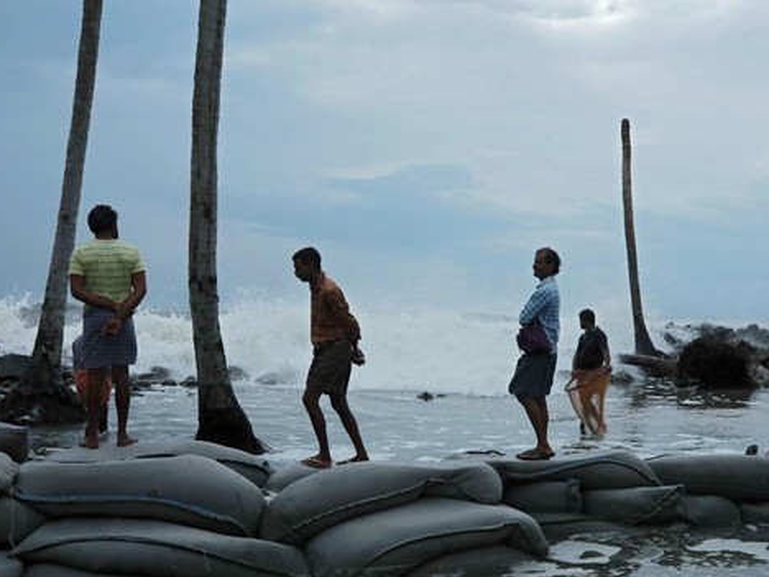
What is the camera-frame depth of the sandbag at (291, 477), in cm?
687.1
